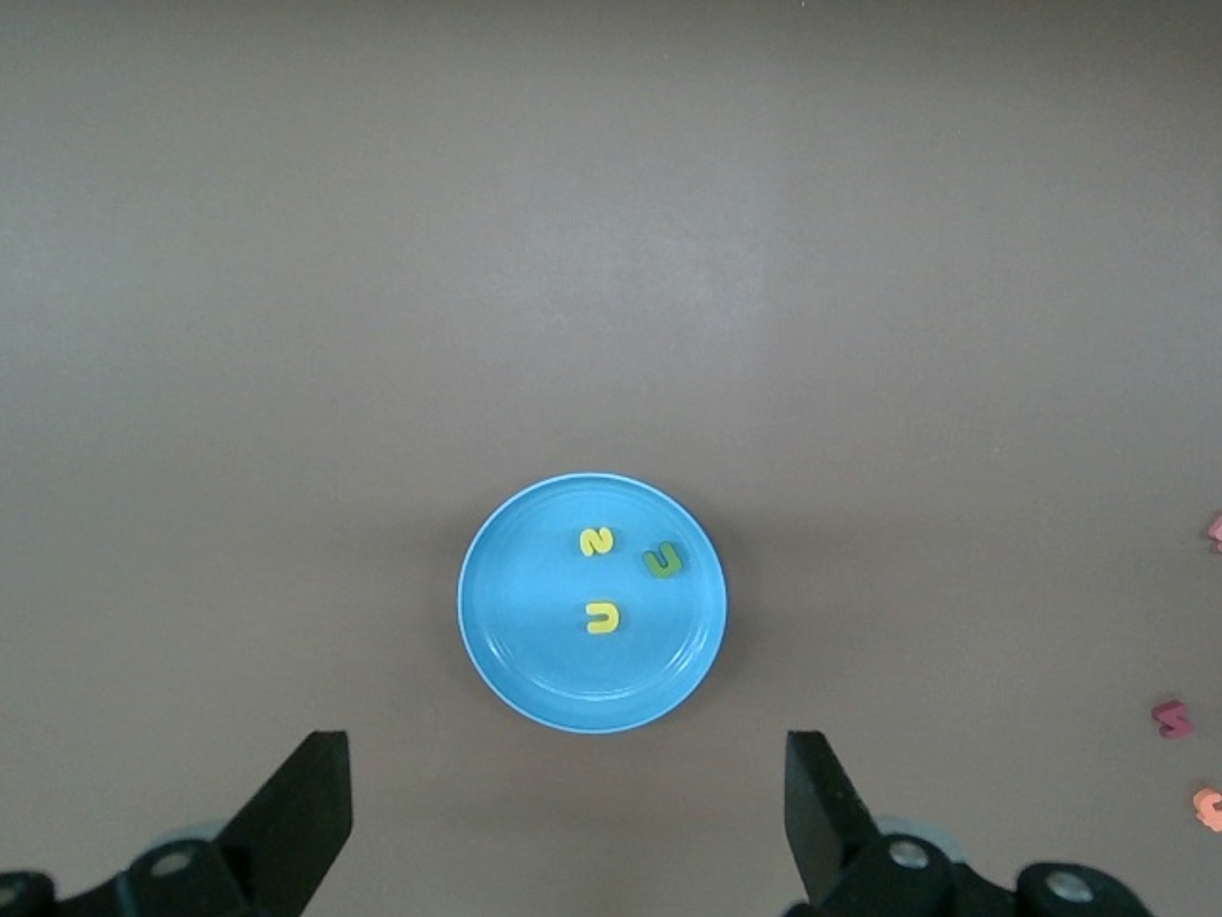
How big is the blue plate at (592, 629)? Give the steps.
Real size ≈ 19.7 cm
Edges: (459, 603), (726, 603)
Apparent size = 726 - 459 = 267 px
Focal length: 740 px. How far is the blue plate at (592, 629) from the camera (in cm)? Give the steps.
Distance from the camera = focal length × real size / apparent size = 740 × 19.7 / 267 = 54.6 cm
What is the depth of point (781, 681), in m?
0.571
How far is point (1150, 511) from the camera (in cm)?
54.8
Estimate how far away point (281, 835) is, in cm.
12.0
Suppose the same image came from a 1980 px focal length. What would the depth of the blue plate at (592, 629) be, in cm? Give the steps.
Distance from the camera = focal length × real size / apparent size = 1980 × 19.7 / 267 = 146.1 cm
